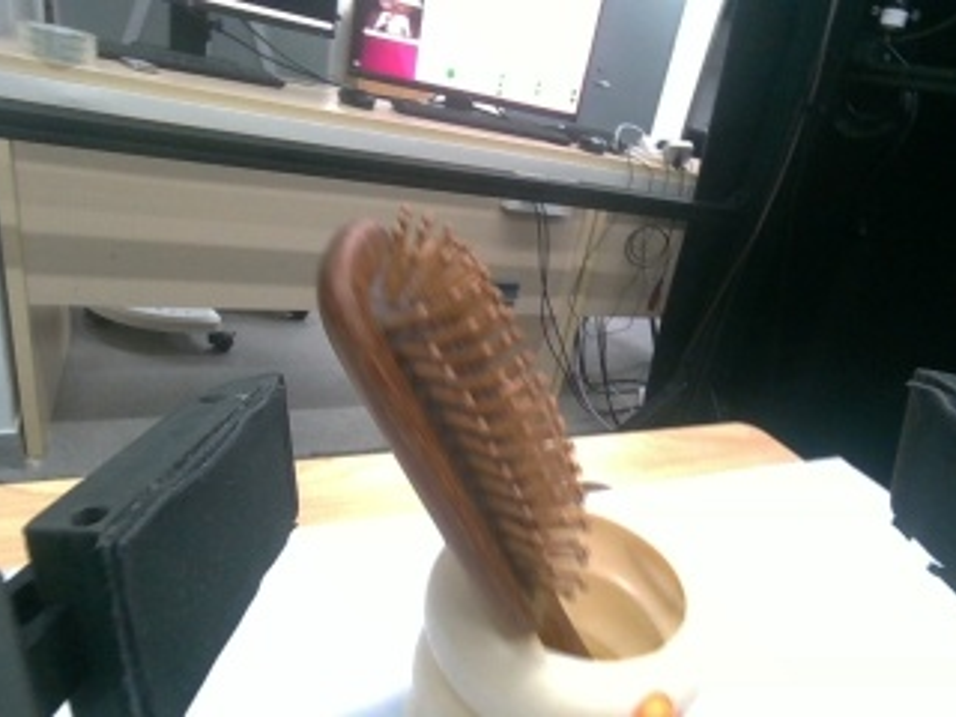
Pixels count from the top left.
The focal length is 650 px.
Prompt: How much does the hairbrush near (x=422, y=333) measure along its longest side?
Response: 11.7 centimeters

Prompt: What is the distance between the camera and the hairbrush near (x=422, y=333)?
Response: 15.2 centimeters

